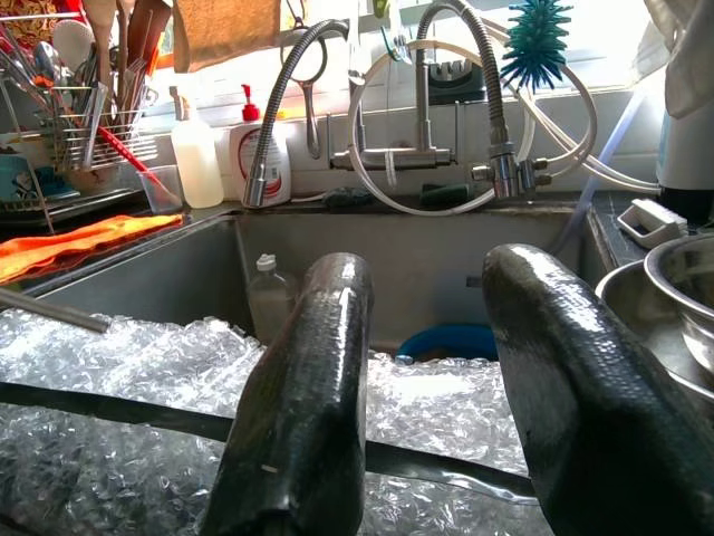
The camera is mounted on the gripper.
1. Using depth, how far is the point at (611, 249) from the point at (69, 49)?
76.8 cm
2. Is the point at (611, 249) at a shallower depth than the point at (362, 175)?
Yes
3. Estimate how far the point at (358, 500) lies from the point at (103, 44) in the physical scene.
81.8 cm
